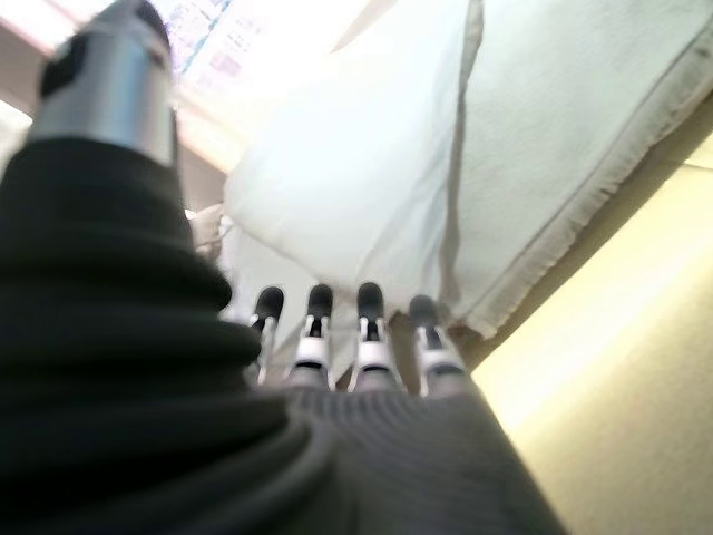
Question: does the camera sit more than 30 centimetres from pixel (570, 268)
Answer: yes

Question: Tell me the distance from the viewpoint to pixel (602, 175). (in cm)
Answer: 56.0 centimetres

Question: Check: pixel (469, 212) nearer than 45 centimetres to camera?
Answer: no

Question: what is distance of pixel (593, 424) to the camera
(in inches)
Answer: 23.8 inches

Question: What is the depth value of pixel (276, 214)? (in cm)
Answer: 87.7 centimetres

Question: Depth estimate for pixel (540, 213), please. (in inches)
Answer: 23.1 inches

